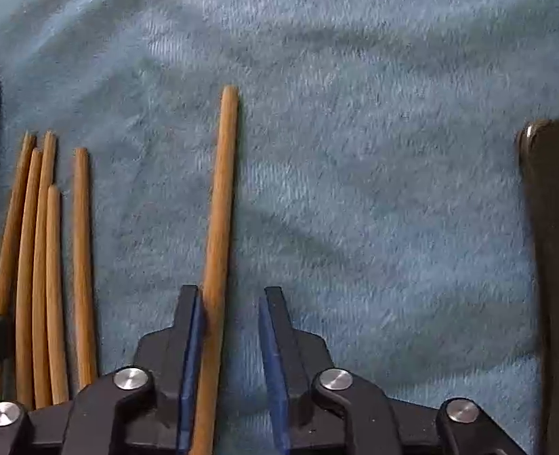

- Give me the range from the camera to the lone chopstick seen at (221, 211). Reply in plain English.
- Its depth is about 13.2 cm.
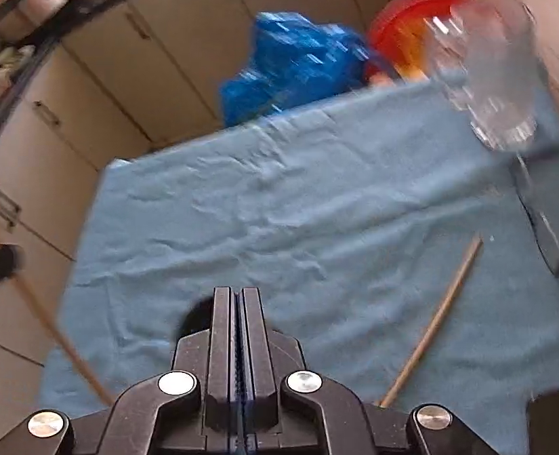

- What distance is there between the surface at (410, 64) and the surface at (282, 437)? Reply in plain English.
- About 88.1 cm, straight-line.
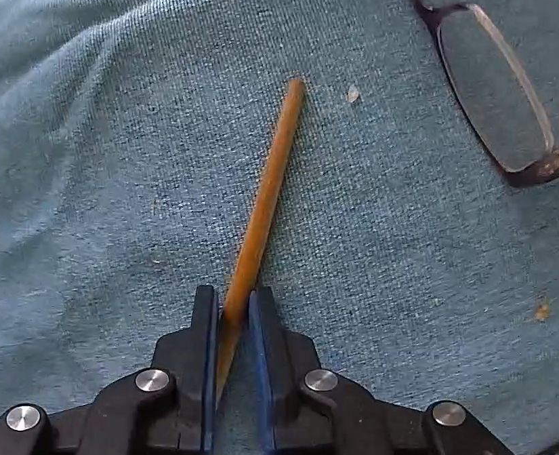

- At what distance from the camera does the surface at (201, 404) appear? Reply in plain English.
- That's 7.8 cm.
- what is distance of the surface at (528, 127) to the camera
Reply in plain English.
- Somewhere near 12.3 cm.
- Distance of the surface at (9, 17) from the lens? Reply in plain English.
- Somewhere near 14.2 cm.
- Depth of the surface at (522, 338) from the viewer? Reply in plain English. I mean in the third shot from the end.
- 11.0 cm from the camera.
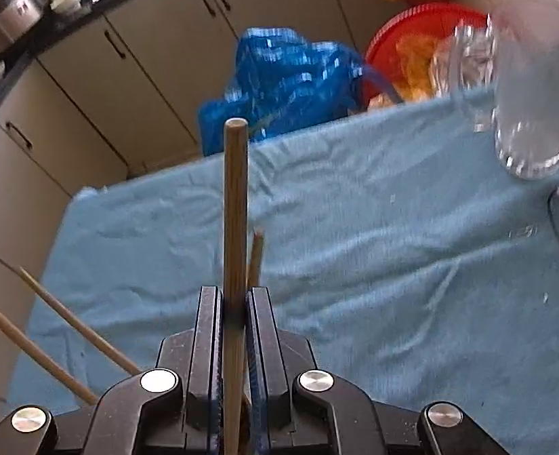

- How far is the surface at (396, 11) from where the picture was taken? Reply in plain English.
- 120.6 cm from the camera.
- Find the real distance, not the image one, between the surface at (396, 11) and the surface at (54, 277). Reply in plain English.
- Around 125.6 cm.
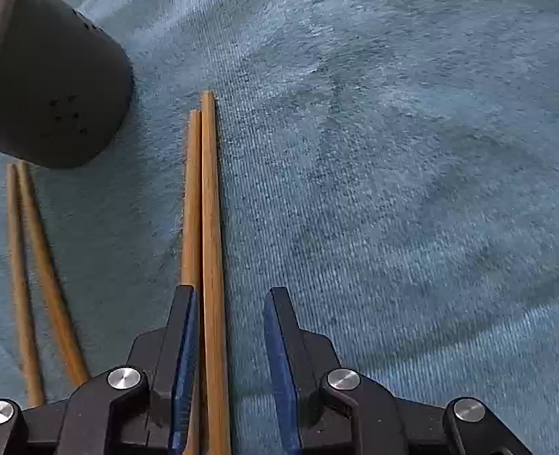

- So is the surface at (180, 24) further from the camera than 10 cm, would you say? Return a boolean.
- true
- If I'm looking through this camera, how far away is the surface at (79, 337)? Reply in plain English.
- 17.1 cm from the camera.
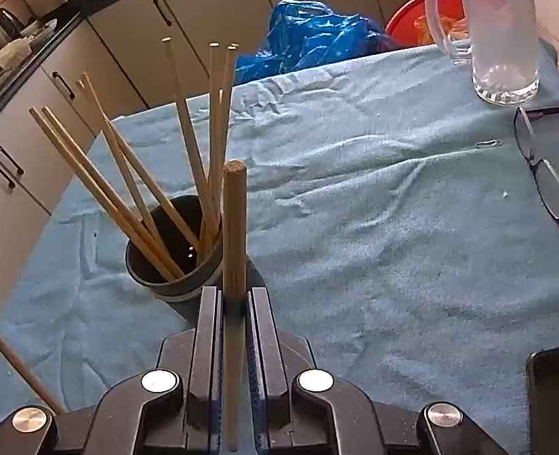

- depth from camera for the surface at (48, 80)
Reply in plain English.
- It's about 121.8 cm away.
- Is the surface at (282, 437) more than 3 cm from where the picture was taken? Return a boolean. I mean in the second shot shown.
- true
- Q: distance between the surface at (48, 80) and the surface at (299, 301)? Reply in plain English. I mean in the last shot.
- That's roughly 132.0 cm.
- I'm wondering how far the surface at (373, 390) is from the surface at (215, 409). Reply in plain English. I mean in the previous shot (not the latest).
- About 8.1 cm, straight-line.
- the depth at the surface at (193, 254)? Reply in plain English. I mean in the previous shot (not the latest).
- The depth is 15.4 cm.
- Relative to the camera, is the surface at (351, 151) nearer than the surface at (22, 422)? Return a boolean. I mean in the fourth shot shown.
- false
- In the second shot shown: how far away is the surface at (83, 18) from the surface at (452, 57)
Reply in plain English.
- Around 142.1 cm.
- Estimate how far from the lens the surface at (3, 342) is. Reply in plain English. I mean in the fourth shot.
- 97.3 cm or so.
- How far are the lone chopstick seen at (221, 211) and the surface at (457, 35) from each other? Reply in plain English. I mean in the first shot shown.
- Around 9.7 cm, point to point.
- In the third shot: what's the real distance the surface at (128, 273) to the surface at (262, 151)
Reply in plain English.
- Around 6.2 cm.
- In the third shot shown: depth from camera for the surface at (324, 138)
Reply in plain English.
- Its depth is about 13.2 cm.
